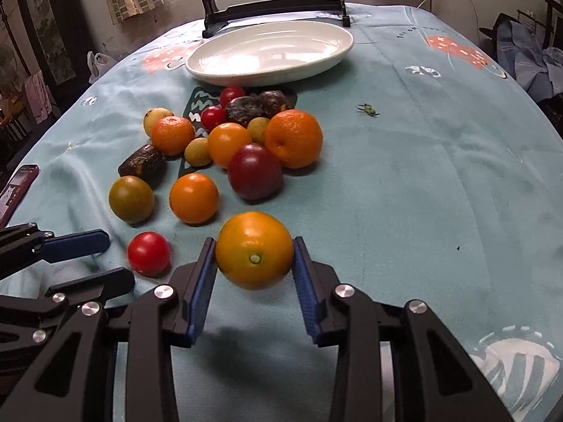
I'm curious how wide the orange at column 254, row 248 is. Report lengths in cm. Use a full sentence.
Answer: The span of the orange at column 254, row 248 from edge to edge is 3.4 cm.
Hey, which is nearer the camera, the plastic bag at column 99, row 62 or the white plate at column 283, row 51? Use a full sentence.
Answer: Comparing the plastic bag at column 99, row 62 and the white plate at column 283, row 51, the smaller distance from the camera belongs to the white plate.
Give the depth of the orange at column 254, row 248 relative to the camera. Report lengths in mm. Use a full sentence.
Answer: Along the camera's viewing axis, the orange at column 254, row 248 is 95 mm out.
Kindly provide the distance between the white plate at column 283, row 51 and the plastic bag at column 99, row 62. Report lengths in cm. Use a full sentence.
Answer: The estimated distance from the plastic bag at column 99, row 62 to the white plate at column 283, row 51 is 117.5 cm.
